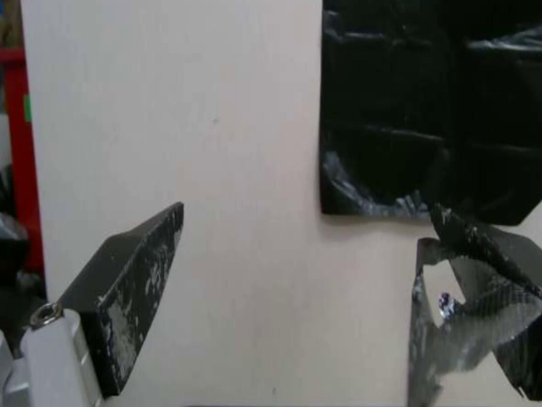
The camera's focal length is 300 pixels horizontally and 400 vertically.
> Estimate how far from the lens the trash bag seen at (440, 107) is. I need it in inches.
16.5
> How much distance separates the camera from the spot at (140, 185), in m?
0.463
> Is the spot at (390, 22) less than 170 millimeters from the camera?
No
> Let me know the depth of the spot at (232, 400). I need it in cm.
50.4
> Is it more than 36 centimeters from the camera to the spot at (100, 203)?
Yes
